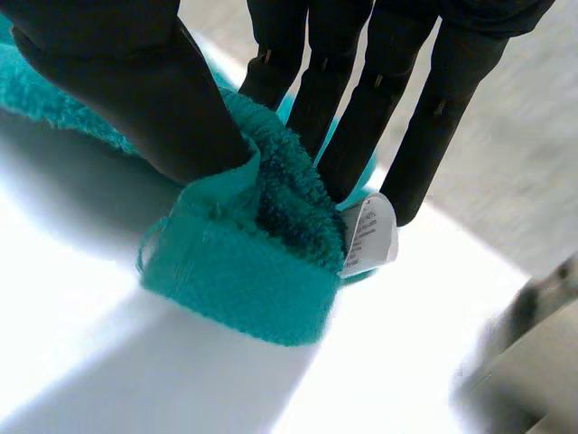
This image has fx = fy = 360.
Query: At what distance from the camera does pixel (x=516, y=194) appear (cm)? Leave out the unit.
Result: 53.5
Query: Depth estimate for pixel (x=520, y=157), please. [cm] Leave out the unit.
Result: 52.1
Query: Tell me: pixel (x=453, y=268) or pixel (x=216, y=417), which is nearer the camera?
Result: pixel (x=216, y=417)
Query: does pixel (x=21, y=385) sit further than 8 cm away from the lens
Answer yes or no.
Result: Yes.
Query: Pixel (x=483, y=240) or pixel (x=359, y=366): which one is farther away from the camera?
Result: pixel (x=483, y=240)
